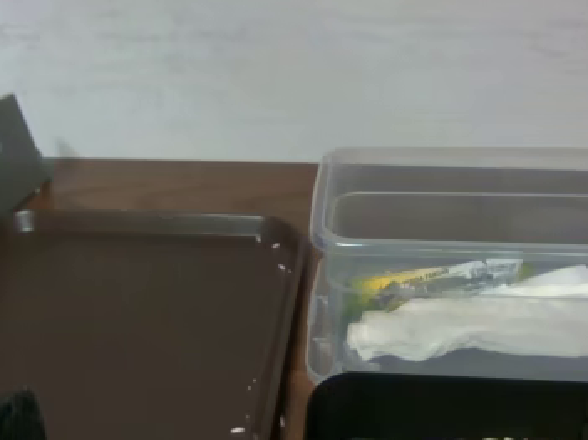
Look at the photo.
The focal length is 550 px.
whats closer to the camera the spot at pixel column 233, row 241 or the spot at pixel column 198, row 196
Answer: The spot at pixel column 233, row 241
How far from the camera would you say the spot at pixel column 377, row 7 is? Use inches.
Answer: 21.3 in
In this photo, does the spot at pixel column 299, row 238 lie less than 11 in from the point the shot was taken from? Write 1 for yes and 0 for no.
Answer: 0
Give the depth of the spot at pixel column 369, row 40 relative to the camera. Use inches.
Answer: 21.9 in
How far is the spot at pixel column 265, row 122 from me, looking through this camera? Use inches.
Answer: 24.0 in
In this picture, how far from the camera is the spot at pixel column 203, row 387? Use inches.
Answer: 12.7 in
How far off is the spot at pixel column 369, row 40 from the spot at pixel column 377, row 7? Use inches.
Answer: 1.3 in
